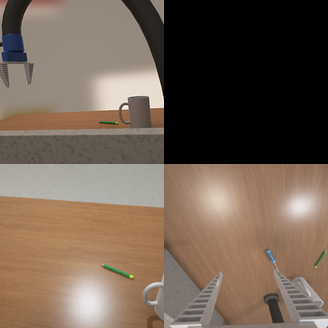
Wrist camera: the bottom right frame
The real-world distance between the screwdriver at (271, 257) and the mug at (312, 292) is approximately 234 mm.
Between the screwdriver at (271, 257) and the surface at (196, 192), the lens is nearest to the surface at (196, 192).
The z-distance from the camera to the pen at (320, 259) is 365 mm.
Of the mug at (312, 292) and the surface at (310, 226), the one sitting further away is the mug at (312, 292).
